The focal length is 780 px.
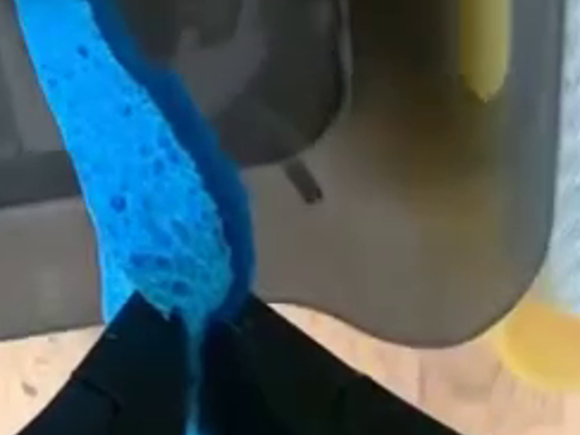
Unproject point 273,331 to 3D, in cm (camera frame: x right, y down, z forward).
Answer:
(-0.2, 1.3, 8.9)

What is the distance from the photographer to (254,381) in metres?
0.078

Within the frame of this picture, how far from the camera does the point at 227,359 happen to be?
8.6 centimetres

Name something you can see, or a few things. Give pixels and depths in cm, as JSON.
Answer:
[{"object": "grey tray", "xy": [428, 242], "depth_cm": 16.5}, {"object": "blue sponge", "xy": [130, 185], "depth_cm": 10.0}]

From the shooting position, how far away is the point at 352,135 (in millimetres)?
168

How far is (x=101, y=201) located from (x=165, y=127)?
0.042 feet

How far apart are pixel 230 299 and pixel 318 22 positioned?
117mm

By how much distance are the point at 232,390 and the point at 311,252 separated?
7.9 cm

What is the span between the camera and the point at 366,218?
163 millimetres

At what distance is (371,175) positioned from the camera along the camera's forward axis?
0.164 metres

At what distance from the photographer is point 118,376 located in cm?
7.4

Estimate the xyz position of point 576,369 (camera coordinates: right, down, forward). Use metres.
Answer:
(0.066, 0.035, 0.206)

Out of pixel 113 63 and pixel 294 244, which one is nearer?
pixel 113 63

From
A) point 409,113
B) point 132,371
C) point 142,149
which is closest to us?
point 132,371

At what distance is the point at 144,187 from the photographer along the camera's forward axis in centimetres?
9.9

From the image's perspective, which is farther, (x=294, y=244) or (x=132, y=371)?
(x=294, y=244)

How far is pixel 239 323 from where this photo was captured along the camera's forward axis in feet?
0.299

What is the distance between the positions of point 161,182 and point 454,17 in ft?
0.261
